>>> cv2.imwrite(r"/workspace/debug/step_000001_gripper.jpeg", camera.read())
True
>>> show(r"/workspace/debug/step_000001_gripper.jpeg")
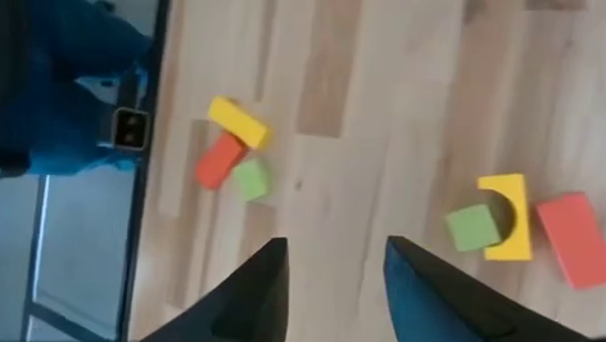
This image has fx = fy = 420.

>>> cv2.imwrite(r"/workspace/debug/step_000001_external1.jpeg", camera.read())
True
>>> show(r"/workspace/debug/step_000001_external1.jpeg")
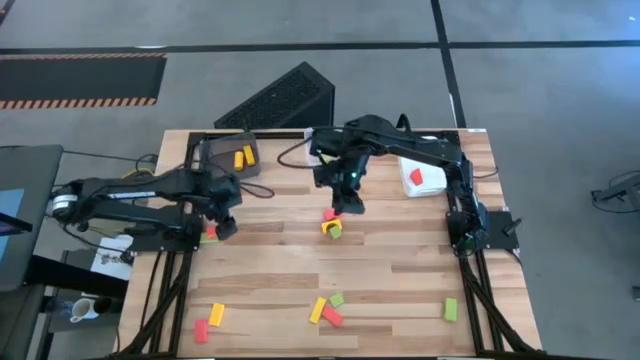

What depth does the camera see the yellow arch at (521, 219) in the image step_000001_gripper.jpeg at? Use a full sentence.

The distance between the lens and the yellow arch at (521, 219) in the image step_000001_gripper.jpeg is 0.293 m.

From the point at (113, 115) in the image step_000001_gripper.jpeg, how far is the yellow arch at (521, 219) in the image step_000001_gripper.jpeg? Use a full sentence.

The direct distance between the point at (113, 115) in the image step_000001_gripper.jpeg and the yellow arch at (521, 219) in the image step_000001_gripper.jpeg works out to 0.395 m.

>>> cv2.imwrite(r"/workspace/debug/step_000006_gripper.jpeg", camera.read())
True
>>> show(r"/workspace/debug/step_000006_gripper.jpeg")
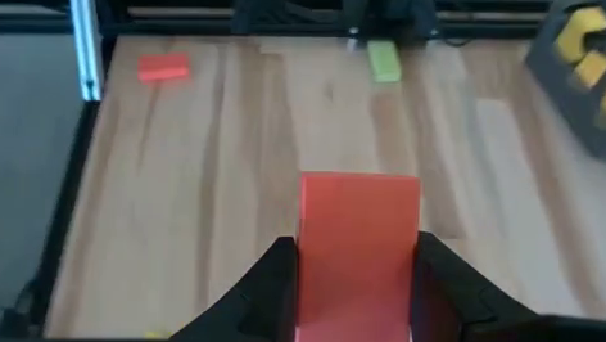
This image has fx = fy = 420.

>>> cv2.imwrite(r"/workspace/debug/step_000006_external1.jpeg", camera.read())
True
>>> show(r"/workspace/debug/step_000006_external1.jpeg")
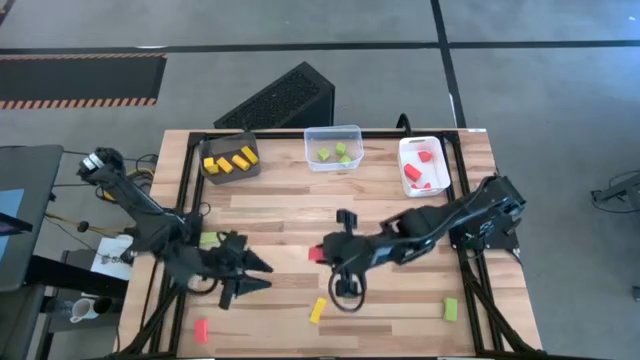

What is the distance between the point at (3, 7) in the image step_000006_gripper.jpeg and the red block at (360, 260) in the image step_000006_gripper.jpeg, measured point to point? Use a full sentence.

The real-world distance between the point at (3, 7) in the image step_000006_gripper.jpeg and the red block at (360, 260) in the image step_000006_gripper.jpeg is approximately 0.656 m.

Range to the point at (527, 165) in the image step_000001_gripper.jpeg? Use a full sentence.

The point at (527, 165) in the image step_000001_gripper.jpeg lies at roughly 0.320 m from the camera.

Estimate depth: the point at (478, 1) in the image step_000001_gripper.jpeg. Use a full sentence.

The point at (478, 1) in the image step_000001_gripper.jpeg lies at roughly 0.340 m from the camera.

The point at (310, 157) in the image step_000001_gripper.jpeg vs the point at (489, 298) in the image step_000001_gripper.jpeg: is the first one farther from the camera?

yes

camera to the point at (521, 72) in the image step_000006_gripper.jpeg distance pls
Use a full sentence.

The z-distance from the camera to the point at (521, 72) in the image step_000006_gripper.jpeg is 0.557 m.

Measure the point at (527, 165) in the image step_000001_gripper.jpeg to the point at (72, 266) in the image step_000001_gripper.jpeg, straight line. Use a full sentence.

The distance from the point at (527, 165) in the image step_000001_gripper.jpeg to the point at (72, 266) in the image step_000001_gripper.jpeg is 1.734 m.

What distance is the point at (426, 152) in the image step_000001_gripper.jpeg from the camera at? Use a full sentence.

The camera sees the point at (426, 152) in the image step_000001_gripper.jpeg at a depth of 0.352 m.

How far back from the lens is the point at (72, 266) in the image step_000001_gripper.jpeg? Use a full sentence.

From where the picture was taken, the point at (72, 266) in the image step_000001_gripper.jpeg is about 1.617 m away.

